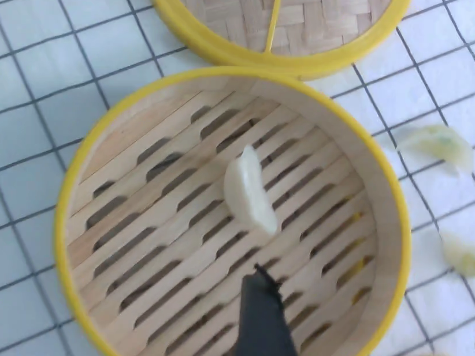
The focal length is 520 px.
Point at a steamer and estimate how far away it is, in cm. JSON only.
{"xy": [62, 229], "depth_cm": 30.6}
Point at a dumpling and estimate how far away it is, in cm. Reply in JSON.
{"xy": [248, 199], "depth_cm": 32.9}
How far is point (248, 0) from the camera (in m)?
0.389
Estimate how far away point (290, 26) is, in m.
0.386
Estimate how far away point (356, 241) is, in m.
0.351
